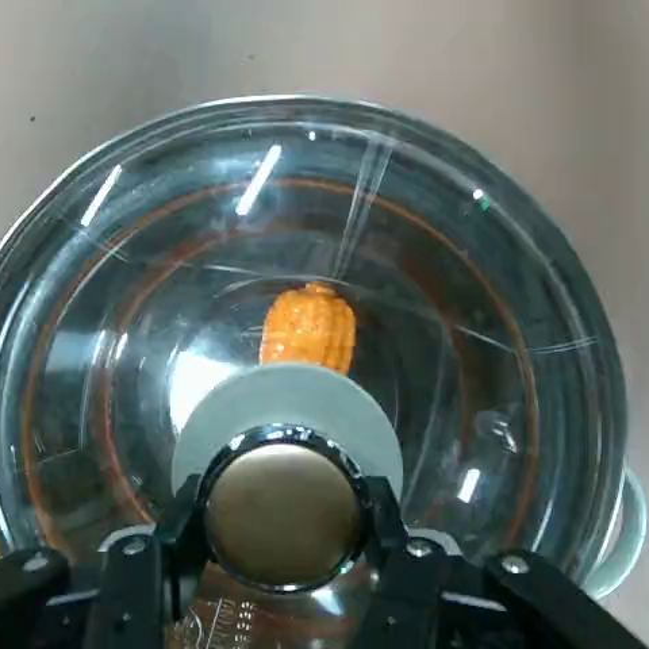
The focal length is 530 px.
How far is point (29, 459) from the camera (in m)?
0.20
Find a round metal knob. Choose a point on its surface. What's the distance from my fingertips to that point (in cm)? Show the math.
Where the fingertips would meet: pixel (290, 502), depth ≈ 15.6 cm
Round metal knob: pixel (281, 510), depth ≈ 12.8 cm
Ahead = object depth - fingertip depth = 12.8 - 15.6 = -2.8 cm
Right of the fingertips ≈ -0.1 cm
Down from the fingertips ≈ -0.7 cm
Total distance = sqrt(ahead^2 + right^2 + down^2) = sqrt((-2.8)^2 + (-0.1)^2 + (-0.7)^2) = 2.9 cm
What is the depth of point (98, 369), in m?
0.21
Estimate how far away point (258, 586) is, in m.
0.13
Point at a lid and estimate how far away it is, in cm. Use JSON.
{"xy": [338, 230], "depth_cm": 20.4}
